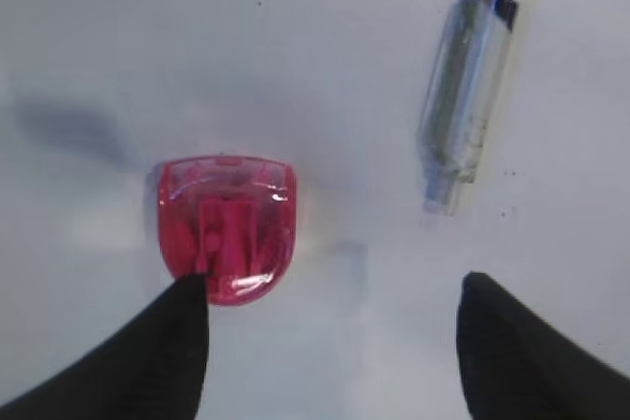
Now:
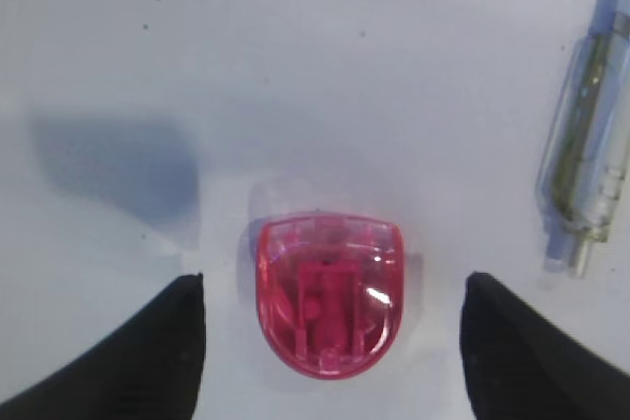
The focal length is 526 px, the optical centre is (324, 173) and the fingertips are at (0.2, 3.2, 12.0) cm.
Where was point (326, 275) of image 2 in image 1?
[225, 210]
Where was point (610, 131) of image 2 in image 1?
[475, 86]
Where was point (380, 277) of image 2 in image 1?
[275, 211]
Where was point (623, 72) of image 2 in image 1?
[486, 34]
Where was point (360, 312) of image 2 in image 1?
[257, 243]
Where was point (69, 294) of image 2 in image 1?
out of view
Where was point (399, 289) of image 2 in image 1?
[292, 223]
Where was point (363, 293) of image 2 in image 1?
[259, 226]
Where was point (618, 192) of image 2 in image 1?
[482, 140]
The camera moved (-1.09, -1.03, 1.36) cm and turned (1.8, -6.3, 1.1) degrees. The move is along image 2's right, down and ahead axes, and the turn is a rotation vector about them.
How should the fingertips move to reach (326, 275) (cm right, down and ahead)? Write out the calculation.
In image 1: (225, 210)
Lens distortion: small
Corrected for the turn = (225, 210) rotated by (-1.8, 6.3, -1.1) degrees = (285, 227)
Parallax in y = 227 - 275 = -48 px
Pixels from centre = 227 - 173 = 54 px
Depth = (focal length · move down - pixels from centre · move ahead) / parallax = (526 · (-1.03) - 54 · 1.36) / (-48) = (-541.78 - 73.44) / (-48) = -615.22 / (-48) = 12.8 cm
Right of the camera = (x - centre x) · depth / focal length = (326 - 324) · 12.8 / 526 = 0.0 cm
Down from the camera = (y - centre y) · depth / focal length = (275 - 173) · 12.8 / 526 = 2.5 cm
From the fingertips = (right, down, depth) - fingertips = (0.0, 2.5, 12.8) - (0.2, 3.2, 12.0) = (-0.2, -0.7, 0.8) cm
Between the fingers? maybe
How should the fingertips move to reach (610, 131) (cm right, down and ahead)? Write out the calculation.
In image 1: (475, 86)
Lens distortion: small
Corrected for the turn = (475, 86) rotated by (-1.8, 6.3, -1.1) degrees = (537, 96)
Parallax in x = 537 - 610 = -73 px
Pixels from centre = 537 - 324 = 213 px
Depth = (focal length · move right - pixels from centre · move ahead) / parallax = (526 · (-1.09) - 213 · 1.36) / (-73) = (-573.34 - 289.68) / (-73) = -863.02 / (-73) = 11.8 cm
Right of the camera = (x - centre x) · depth / focal length = (610 - 324) · 11.8 / 526 = 6.4 cm
Down from the camera = (y - centre y) · depth / focal length = (131 - 173) · 11.8 / 526 = -0.9 cm
From the fingertips = (right, down, depth) - fingertips = (6.4, -0.9, 11.8) - (0.2, 3.2, 12.0) = (6.2, -4.1, -0.2) cm
Between the fingers? no
